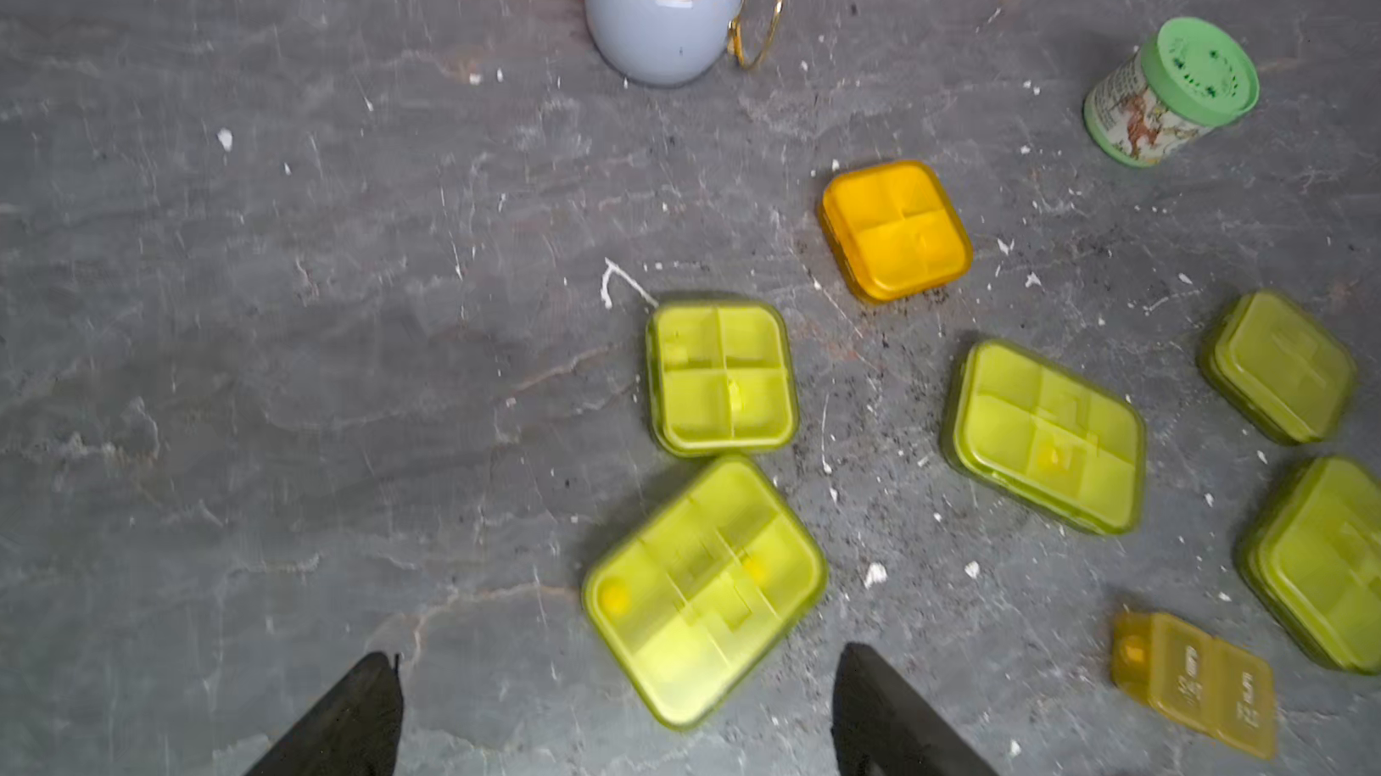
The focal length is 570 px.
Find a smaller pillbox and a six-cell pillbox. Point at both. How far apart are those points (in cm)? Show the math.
Smaller pillbox: at (723, 380), depth ≈ 26.2 cm
Six-cell pillbox: at (705, 588), depth ≈ 23.2 cm
Offset in the image plane ≈ 8.0 cm
Depth offset = 26.2 - 23.2 = 3.0 cm
Total distance = √(offset in the image plane² + depth offset²) = √(8.0² + 3.0²) = 8.5 cm
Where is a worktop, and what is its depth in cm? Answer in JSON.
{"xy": [158, 322], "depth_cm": 25.1}
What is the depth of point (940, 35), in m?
0.385
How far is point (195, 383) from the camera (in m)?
0.246
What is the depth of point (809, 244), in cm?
31.7
